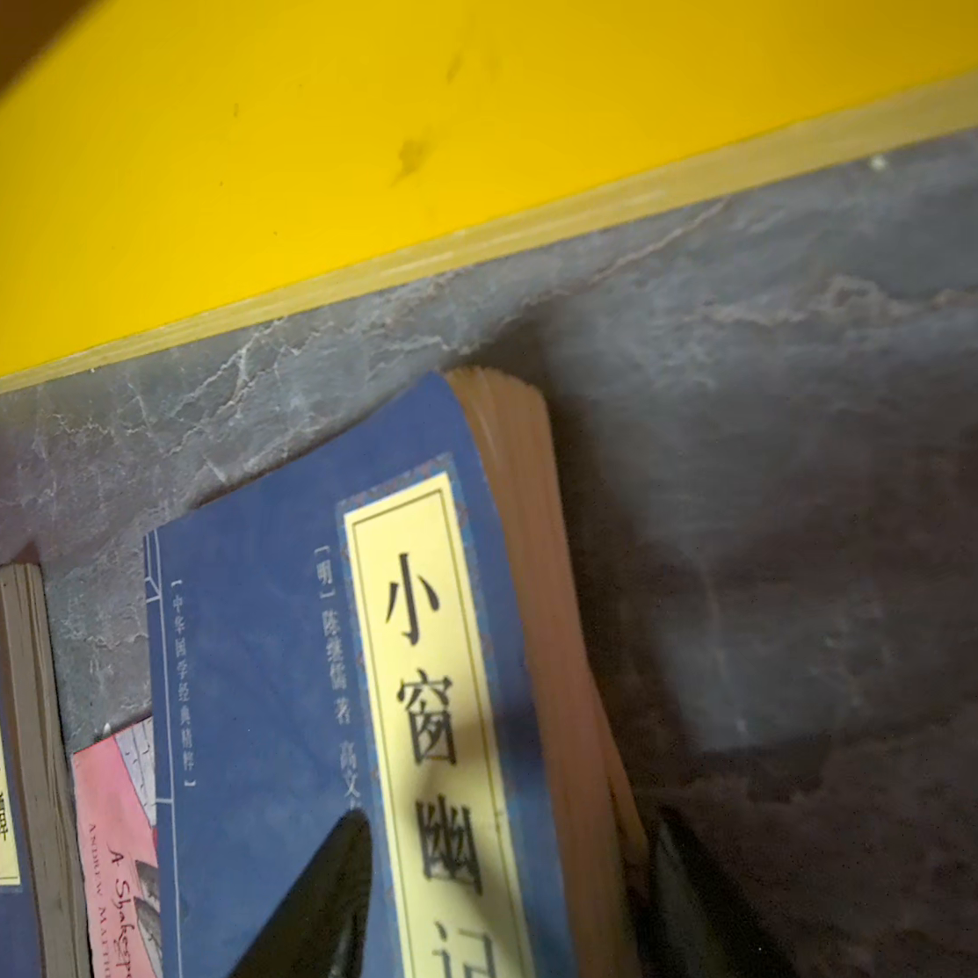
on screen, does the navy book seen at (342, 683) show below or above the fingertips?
above
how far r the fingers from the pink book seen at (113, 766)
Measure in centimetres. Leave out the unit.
15.7
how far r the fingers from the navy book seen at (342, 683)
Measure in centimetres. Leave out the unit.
3.9
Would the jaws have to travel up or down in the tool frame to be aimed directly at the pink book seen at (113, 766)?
down
